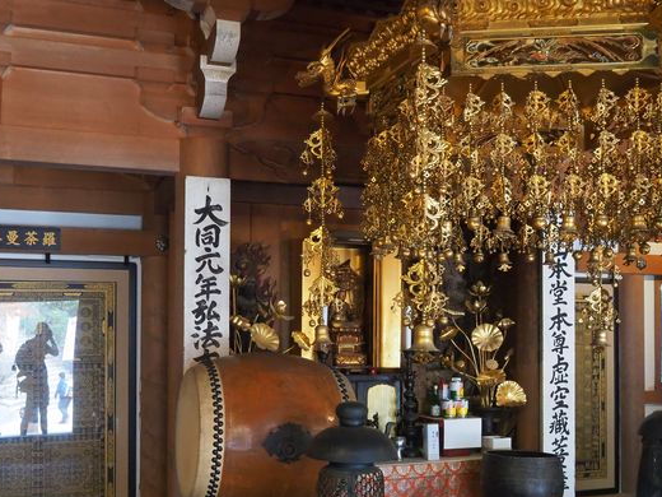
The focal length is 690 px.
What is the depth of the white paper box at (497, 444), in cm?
448.8
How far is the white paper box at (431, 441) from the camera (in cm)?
436.3
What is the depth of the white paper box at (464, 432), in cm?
446.9
